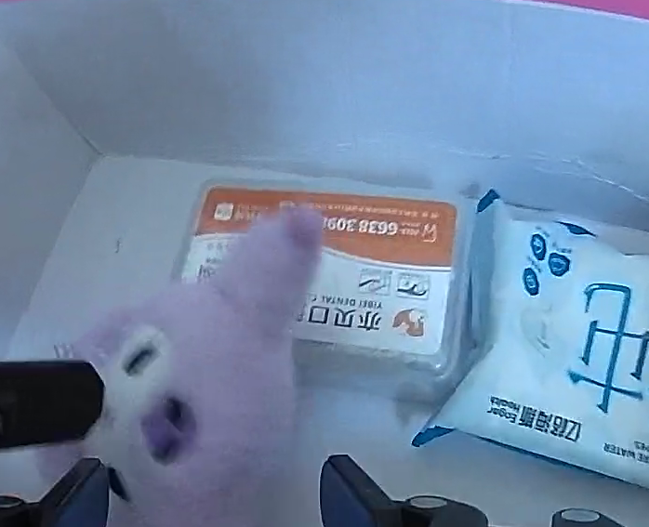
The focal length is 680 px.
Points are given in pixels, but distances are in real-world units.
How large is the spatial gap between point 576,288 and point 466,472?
0.063 m

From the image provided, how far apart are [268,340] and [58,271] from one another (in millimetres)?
137

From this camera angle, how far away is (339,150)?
23.3 centimetres

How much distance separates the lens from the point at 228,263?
0.165 m

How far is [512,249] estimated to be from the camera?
0.200 meters

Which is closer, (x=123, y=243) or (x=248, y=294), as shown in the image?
(x=248, y=294)

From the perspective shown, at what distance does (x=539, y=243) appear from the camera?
20.3 cm

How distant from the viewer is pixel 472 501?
0.191 metres

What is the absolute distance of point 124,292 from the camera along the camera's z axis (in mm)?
249

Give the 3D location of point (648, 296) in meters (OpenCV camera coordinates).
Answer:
(0.098, 0.008, 0.193)

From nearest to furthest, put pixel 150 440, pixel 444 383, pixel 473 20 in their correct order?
pixel 150 440 → pixel 473 20 → pixel 444 383

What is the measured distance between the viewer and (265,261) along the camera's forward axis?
0.530 feet

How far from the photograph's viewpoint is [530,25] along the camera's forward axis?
162 millimetres

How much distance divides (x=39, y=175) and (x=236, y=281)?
0.132 meters

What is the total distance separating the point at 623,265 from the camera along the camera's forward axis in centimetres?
19.9

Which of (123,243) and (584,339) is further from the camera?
(123,243)

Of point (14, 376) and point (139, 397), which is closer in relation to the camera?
point (14, 376)

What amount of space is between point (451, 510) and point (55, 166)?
0.218 metres

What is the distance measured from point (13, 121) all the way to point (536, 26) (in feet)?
0.592

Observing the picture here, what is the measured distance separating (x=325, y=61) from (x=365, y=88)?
0.015 meters

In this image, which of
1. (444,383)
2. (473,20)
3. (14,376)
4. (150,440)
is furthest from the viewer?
(444,383)

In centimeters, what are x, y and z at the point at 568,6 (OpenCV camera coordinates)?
(6.1, -6.2, 15.3)

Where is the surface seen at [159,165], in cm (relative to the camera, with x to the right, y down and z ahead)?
(-6.6, -4.0, 27.2)
